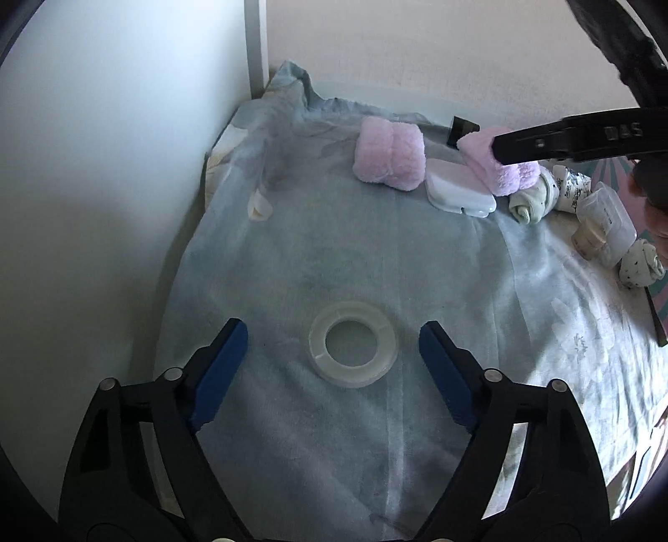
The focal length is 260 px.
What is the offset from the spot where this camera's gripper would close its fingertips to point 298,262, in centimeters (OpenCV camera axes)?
(-2.0, -3.8, 1.3)

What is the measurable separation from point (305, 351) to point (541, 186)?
218 millimetres

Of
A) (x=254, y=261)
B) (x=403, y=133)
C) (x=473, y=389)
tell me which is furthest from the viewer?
(x=403, y=133)

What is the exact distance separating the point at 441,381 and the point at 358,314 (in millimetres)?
54

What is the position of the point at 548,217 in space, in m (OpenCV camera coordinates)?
(0.210, -0.050, 0.179)

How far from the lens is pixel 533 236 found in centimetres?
16.4

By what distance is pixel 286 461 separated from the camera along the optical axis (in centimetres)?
8.3

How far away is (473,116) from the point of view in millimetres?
231

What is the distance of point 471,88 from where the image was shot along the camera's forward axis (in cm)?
20.4

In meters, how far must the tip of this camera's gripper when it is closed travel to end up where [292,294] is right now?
0.030

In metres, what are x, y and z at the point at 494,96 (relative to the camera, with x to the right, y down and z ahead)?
(0.187, -0.200, 0.201)

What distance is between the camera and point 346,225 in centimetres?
16.2

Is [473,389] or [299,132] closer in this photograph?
[473,389]

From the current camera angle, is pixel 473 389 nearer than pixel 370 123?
Yes

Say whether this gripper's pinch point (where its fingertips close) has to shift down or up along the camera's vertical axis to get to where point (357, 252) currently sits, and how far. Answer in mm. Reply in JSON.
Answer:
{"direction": "up", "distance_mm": 44}

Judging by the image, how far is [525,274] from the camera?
141 mm

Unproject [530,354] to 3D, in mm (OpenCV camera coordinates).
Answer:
(113, 50, 108)

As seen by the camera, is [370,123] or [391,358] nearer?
[391,358]

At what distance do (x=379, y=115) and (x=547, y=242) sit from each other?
227mm

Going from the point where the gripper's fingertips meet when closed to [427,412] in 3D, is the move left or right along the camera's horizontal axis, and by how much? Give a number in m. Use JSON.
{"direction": "right", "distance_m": 0.042}

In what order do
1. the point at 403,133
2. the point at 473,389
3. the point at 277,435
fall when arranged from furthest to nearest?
1. the point at 403,133
2. the point at 277,435
3. the point at 473,389

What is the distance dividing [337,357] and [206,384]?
0.059m

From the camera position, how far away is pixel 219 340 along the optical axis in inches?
3.59

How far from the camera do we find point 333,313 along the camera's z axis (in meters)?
0.124

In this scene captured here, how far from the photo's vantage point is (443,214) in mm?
173

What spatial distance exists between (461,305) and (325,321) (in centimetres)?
7.6

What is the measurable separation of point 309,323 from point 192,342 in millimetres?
62
